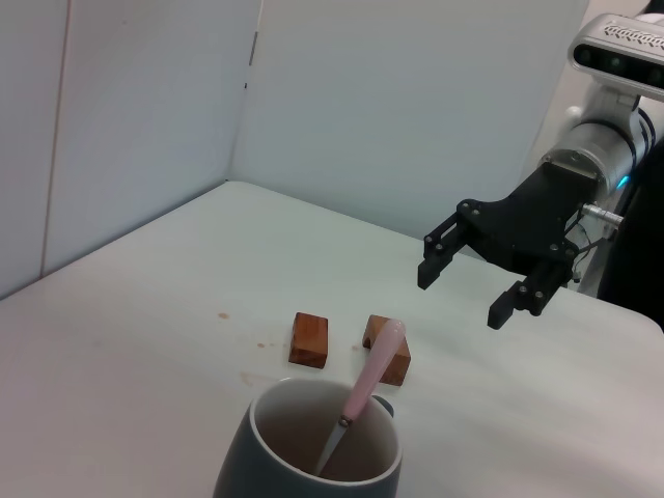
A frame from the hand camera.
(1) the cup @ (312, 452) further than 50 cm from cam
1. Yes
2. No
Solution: 2. No
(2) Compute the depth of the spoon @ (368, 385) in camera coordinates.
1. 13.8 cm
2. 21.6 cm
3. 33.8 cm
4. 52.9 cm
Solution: 3. 33.8 cm
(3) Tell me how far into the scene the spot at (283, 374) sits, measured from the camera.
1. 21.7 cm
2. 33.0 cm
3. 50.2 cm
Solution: 3. 50.2 cm
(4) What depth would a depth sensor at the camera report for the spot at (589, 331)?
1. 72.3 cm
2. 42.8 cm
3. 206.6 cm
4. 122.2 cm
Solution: 1. 72.3 cm
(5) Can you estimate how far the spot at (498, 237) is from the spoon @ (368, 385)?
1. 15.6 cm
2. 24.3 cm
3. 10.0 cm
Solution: 1. 15.6 cm
